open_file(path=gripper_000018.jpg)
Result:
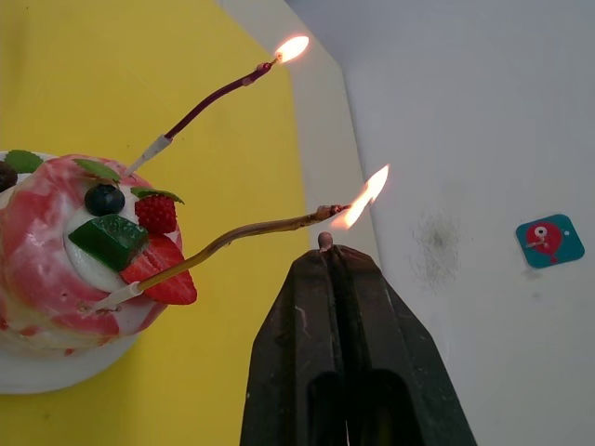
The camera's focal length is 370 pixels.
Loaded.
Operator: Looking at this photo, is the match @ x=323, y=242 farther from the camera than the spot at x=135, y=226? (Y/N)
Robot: N
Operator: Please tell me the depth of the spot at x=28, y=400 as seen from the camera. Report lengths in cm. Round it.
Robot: 17
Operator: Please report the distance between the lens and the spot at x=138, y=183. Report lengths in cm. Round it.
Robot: 18
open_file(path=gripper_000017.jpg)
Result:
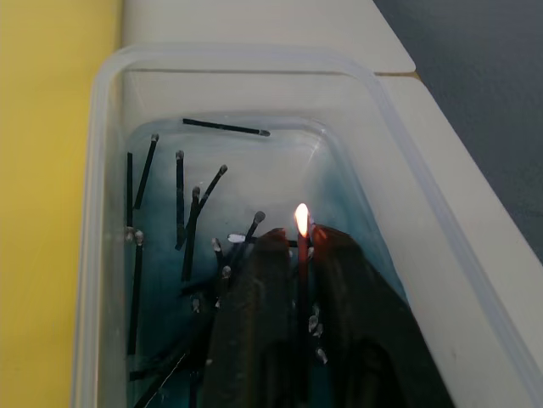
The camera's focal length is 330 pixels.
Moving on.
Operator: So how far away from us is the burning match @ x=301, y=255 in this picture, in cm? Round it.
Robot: 9
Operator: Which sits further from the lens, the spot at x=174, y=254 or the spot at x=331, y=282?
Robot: spot at x=174, y=254
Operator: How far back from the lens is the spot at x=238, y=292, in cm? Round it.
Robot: 7
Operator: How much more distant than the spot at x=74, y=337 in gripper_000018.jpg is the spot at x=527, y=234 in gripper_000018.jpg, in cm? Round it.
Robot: 40
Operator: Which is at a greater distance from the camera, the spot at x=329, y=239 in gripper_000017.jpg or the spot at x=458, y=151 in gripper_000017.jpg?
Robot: spot at x=458, y=151 in gripper_000017.jpg
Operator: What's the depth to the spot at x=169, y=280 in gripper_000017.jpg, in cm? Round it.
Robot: 14
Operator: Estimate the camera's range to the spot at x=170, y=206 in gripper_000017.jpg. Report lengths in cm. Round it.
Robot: 16
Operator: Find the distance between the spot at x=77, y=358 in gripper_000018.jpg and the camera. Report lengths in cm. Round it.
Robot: 18
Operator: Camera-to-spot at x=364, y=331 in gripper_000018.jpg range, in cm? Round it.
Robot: 6
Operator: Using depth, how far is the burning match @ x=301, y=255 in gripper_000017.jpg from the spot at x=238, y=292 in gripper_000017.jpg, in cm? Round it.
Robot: 2
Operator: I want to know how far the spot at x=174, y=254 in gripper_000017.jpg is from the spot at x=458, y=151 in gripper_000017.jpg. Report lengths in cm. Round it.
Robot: 20
